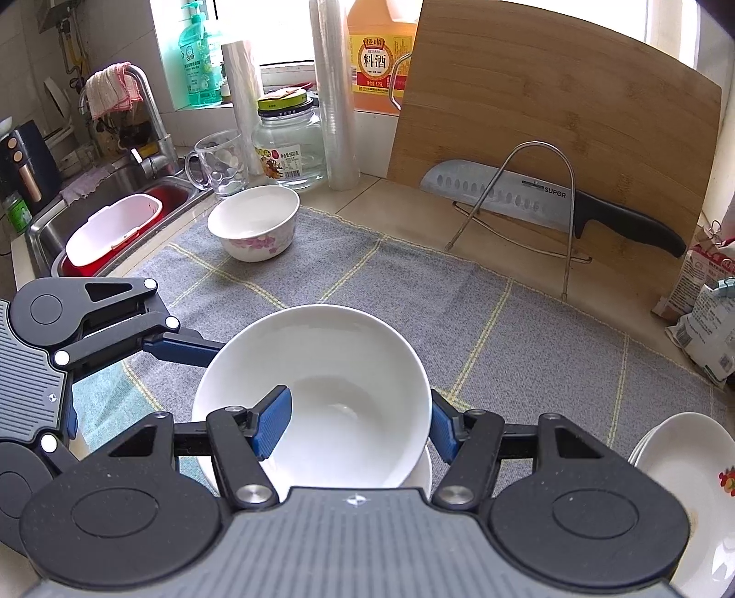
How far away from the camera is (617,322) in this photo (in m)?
0.288

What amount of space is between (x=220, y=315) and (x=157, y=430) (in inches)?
10.67

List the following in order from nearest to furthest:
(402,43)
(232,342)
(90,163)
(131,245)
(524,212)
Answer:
(232,342) < (524,212) < (402,43) < (131,245) < (90,163)

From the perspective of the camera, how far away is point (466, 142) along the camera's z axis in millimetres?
314

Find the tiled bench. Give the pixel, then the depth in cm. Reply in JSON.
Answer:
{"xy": [404, 207], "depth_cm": 44.0}

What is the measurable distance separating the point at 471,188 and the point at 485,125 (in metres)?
0.071

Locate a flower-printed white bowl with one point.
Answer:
(253, 226)

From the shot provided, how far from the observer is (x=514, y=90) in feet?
0.860

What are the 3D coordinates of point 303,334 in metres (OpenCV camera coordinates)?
(-0.024, 0.009, 0.158)

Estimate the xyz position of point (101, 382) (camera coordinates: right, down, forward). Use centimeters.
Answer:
(-26.6, 7.0, 28.1)

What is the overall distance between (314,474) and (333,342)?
64mm

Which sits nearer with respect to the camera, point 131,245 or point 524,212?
point 524,212

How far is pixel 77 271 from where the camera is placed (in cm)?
42.9

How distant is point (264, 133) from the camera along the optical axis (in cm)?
42.6

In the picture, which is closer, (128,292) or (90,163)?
(128,292)

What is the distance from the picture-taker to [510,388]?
25.8 cm

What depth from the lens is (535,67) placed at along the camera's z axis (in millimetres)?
239

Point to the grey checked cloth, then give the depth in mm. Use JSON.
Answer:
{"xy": [368, 276], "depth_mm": 354}

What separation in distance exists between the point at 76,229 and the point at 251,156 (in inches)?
26.87

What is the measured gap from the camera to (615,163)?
0.234 m
